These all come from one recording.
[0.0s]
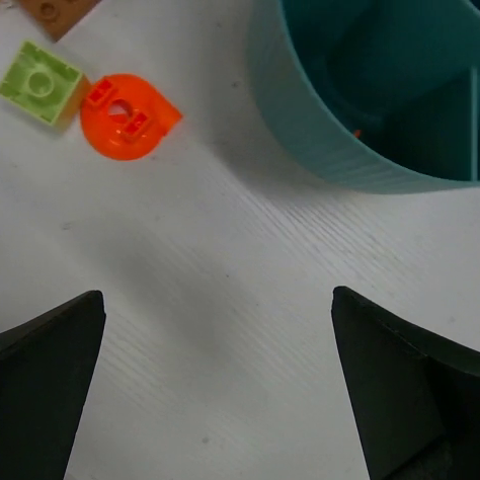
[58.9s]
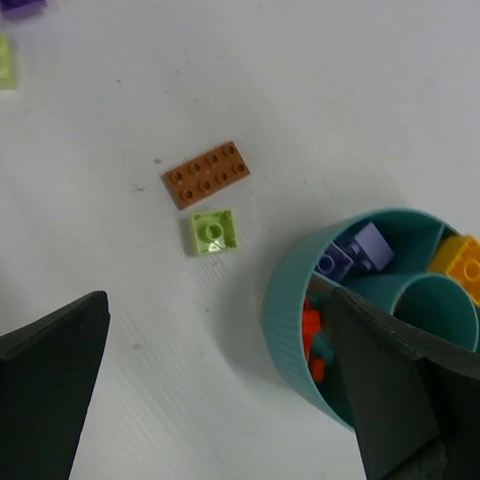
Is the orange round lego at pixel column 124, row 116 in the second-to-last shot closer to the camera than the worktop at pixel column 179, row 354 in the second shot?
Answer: yes
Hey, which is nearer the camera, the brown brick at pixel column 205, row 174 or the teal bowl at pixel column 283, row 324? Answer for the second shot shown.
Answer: the teal bowl
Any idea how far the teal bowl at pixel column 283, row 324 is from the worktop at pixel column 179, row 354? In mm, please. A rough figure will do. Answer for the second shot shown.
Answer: 93 millimetres
